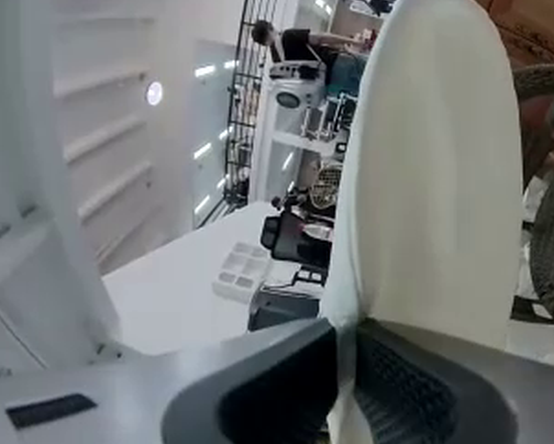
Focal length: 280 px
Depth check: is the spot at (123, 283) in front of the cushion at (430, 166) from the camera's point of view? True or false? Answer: false
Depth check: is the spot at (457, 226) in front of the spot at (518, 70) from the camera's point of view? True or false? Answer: true
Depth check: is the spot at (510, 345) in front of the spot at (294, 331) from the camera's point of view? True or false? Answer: false
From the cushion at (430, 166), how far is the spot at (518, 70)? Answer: about 548 mm
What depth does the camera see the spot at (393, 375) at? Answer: about 81 mm
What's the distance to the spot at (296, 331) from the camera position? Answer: about 98 mm
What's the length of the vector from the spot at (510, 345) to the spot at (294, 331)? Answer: about 1364 mm
